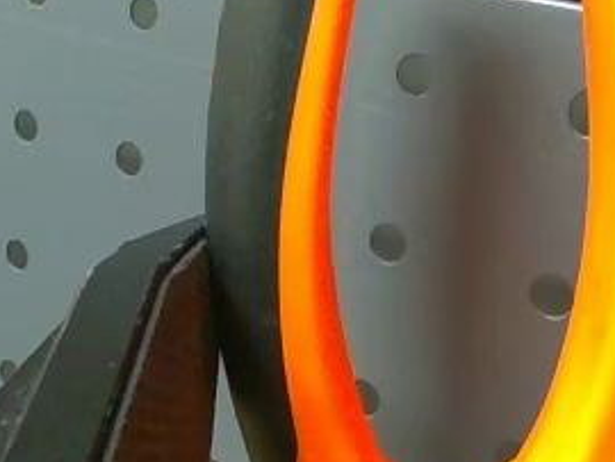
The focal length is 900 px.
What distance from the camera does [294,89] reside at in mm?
82

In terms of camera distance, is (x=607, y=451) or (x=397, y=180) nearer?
(x=607, y=451)

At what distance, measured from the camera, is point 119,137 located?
0.151m

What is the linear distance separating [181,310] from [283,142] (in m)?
0.018

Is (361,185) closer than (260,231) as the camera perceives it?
No

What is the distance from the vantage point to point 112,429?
0.068 metres

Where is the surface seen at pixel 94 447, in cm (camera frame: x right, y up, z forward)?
(-1.5, -1.5, 6.5)

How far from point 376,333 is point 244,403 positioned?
0.044 meters

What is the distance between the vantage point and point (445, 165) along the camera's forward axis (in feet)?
0.401

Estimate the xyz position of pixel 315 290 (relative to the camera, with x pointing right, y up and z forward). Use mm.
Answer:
(1, -5, 86)

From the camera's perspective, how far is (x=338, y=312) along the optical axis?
8.9 cm

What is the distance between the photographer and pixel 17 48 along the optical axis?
162mm

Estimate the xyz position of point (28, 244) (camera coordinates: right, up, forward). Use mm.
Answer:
(-50, -2, 167)

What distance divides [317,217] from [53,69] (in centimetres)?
8.9

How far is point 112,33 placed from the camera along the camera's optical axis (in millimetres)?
149

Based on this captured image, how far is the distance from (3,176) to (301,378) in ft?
0.331

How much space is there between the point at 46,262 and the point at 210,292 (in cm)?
8.5

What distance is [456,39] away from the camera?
4.68 inches

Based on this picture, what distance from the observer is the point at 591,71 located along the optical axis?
86 mm

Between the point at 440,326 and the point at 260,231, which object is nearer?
the point at 260,231
